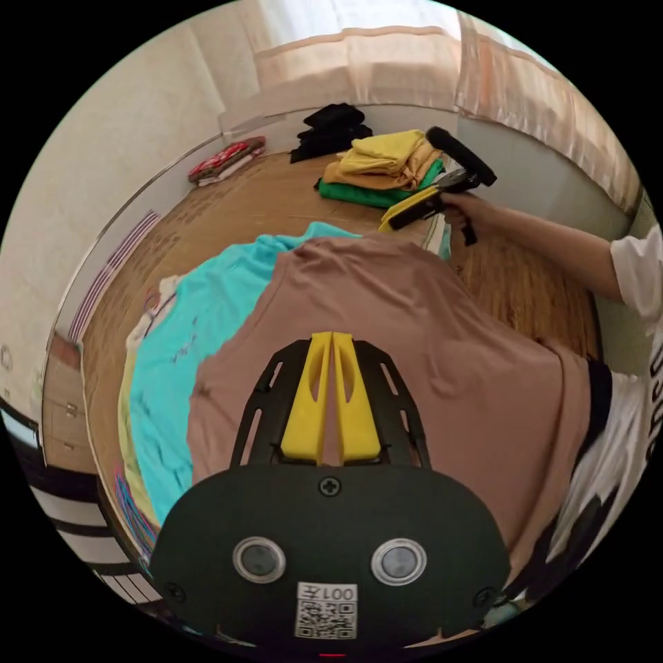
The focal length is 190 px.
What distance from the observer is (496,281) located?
91.5cm

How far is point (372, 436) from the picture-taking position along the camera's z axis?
0.067m

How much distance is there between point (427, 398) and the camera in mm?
229

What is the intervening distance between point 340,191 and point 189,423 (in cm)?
68.5

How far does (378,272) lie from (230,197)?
0.992 m

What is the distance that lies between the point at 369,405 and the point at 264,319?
0.882ft

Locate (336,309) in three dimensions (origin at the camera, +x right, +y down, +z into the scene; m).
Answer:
(0.003, -0.043, 0.300)

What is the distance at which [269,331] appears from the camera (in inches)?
11.73

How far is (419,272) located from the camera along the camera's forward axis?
301 millimetres

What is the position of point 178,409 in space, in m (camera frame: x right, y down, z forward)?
(-0.308, 0.143, 0.295)

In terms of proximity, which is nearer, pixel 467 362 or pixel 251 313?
pixel 467 362

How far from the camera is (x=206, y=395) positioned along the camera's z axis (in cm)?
27.1

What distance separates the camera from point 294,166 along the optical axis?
786 mm

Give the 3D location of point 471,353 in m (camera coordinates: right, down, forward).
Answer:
(0.198, 0.024, 0.241)

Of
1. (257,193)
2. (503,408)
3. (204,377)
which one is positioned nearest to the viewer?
(503,408)

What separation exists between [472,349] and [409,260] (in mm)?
181

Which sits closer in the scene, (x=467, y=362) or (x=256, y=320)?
(x=467, y=362)

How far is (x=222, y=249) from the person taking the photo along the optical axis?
0.541m

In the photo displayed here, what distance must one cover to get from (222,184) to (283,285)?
1.344m

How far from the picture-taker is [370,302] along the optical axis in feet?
0.968

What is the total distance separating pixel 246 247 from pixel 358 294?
373 mm

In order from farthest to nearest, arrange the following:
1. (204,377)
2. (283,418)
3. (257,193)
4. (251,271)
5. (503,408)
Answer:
1. (257,193)
2. (251,271)
3. (204,377)
4. (503,408)
5. (283,418)

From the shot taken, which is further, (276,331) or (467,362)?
(276,331)
